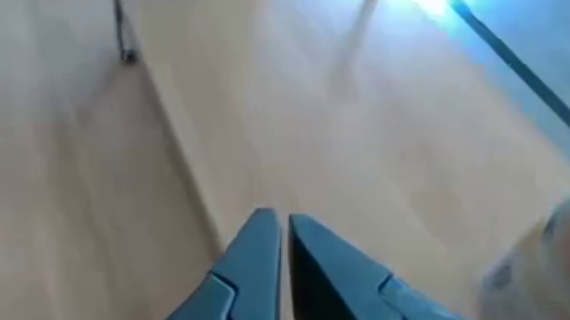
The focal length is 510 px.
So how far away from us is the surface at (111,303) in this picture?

23.2 centimetres

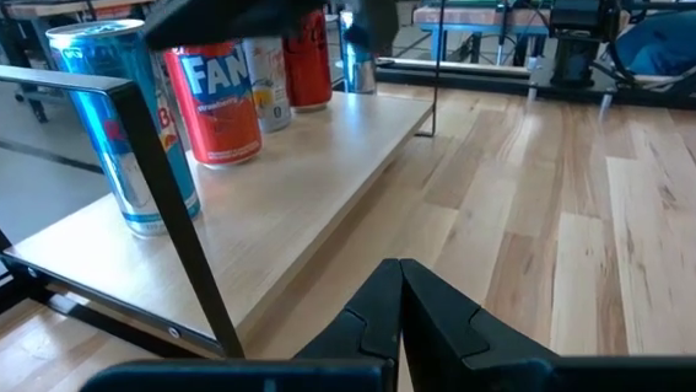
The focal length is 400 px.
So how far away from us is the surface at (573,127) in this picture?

52.8 centimetres

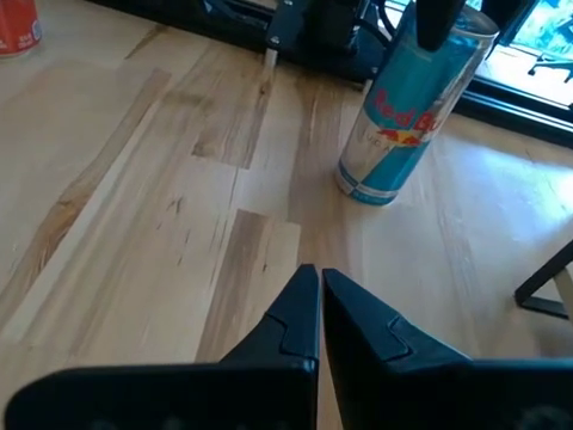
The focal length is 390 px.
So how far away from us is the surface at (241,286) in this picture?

22.3 centimetres

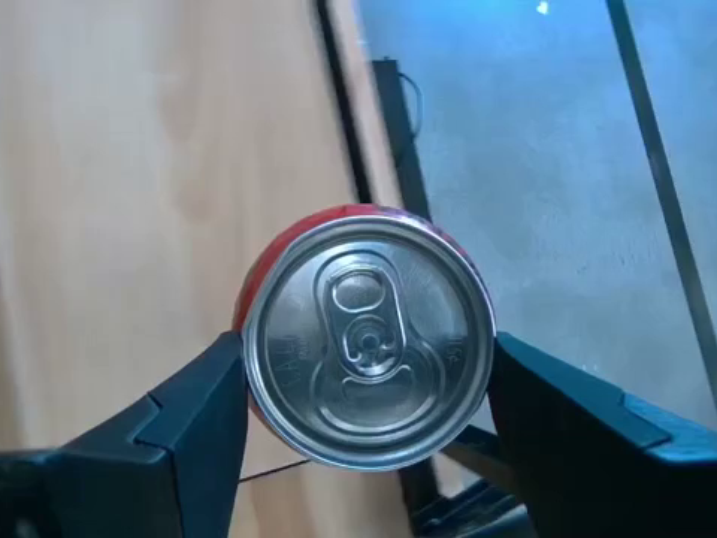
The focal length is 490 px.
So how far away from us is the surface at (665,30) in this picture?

161.2 centimetres

